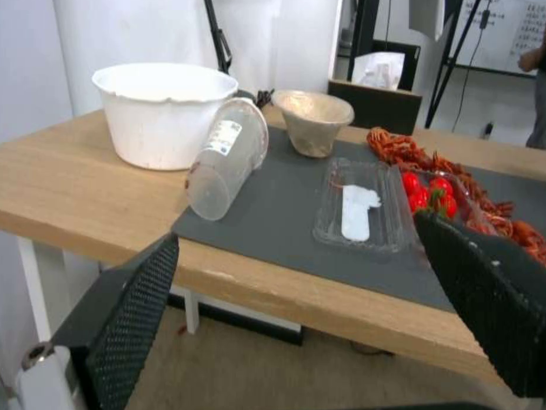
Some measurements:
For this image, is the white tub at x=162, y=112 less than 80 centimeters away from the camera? Yes
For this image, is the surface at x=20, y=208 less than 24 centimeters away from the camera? No
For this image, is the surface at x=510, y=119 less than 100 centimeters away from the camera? No
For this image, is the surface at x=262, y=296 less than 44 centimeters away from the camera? Yes
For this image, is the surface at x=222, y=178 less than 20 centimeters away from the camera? No
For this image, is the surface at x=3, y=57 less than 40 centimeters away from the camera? No
